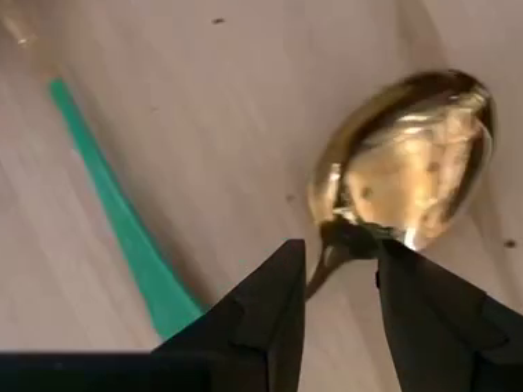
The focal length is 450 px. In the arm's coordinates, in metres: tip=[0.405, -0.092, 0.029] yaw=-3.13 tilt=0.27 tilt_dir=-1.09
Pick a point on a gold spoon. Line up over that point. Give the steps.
Gold spoon: at (406, 166)
Spot straight below the gripper: (352, 244)
Error right in the image ≈ 0.014 m
Error up in the image ≈ 0.022 m
Image right, in the arm's axes = (cos(yaw), sin(yaw)) = (cos(-3.13), sin(-3.13)) = (-1.000, -0.012)
Image up, in the arm's axes = (-sin(yaw), cos(yaw)) = (0.012, -1.000)
Move = error right * image right + error up * image up = 0.014 * (-1.000, -0.012) + 0.022 * (0.012, -1.000) = (-0.014, -0.022) m
New position = tip + move = (0.405, -0.092) + (-0.014, -0.022) = (0.391, -0.114) m
Length of the move = sqrt((-0.014)^2 + (-0.022)^2) = 0.026 m
Lined up already (within 0.02 m)? 0.026 >= 0.02, so no
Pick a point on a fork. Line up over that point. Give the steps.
Fork: at (109, 196)
Spot straight below the gripper: (352, 244)
Error right in the image ≈ -0.079 m
Error up in the image ≈ 0.011 m
Image right, in the arm's axes = (cos(yaw), sin(yaw)) = (cos(-3.13), sin(-3.13)) = (-1.000, -0.012)
Image up, in the arm's axes = (-sin(yaw), cos(yaw)) = (0.012, -1.000)
Move = error right * image right + error up * image up = -0.079 * (-1.000, -0.012) + 0.011 * (0.012, -1.000) = (0.079, -0.010) m
New position = tip + move = (0.405, -0.092) + (0.079, -0.010) = (0.484, -0.102) m
Length of the move = sqrt(0.079^2 + (-0.010)^2) = 0.080 m
Lined up already (within 0.02 m)? 0.080 >= 0.02, so no
